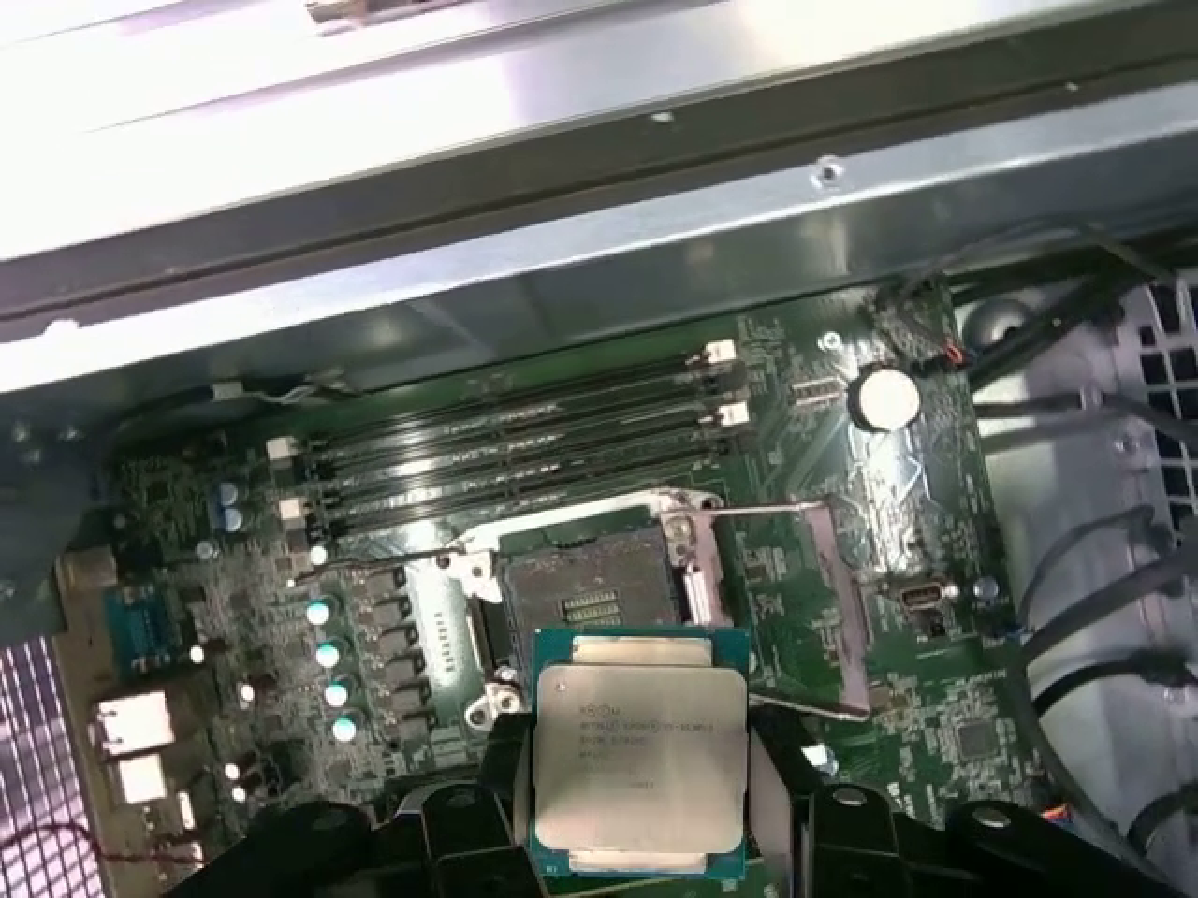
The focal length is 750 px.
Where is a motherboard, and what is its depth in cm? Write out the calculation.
Position in the image: (343, 569)
Edges: (118, 668), (998, 541)
Span in the image = sqrt((998 - 118)^2 + (668 - 541)^2) = 889 px
Physical span: about 30.5 cm
Depth = focal length * physical span / span in the image = 750 * 30.5 / 889 = 25.7 cm
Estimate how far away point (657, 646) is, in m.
0.155
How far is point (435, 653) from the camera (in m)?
0.261
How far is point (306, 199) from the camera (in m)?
0.108
